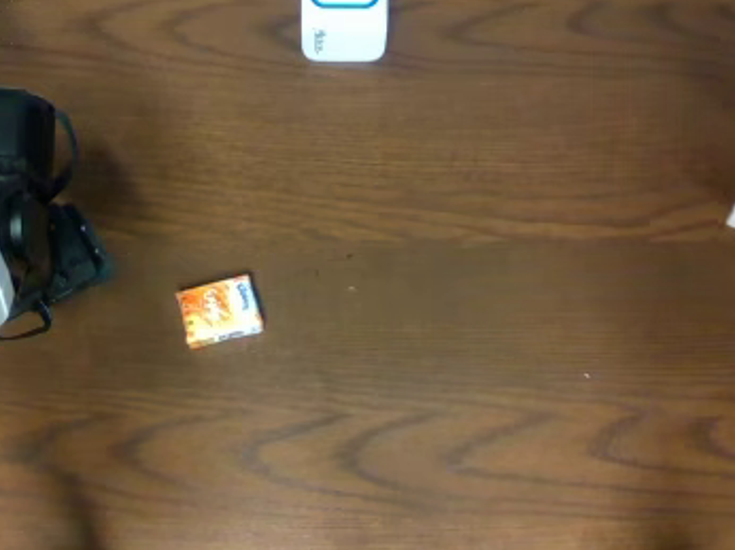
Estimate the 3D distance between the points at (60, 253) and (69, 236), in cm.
1.4
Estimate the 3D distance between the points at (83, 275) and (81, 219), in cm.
5.5
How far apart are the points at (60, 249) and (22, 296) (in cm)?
6.4
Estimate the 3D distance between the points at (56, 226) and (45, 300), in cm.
5.7
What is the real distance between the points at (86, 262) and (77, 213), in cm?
5.2
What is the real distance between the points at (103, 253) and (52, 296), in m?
0.055
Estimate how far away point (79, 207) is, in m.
0.764
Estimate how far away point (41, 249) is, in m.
0.599
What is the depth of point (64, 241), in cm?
73.3
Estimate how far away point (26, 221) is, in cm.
56.8
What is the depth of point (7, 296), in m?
0.555
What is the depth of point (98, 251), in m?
0.756
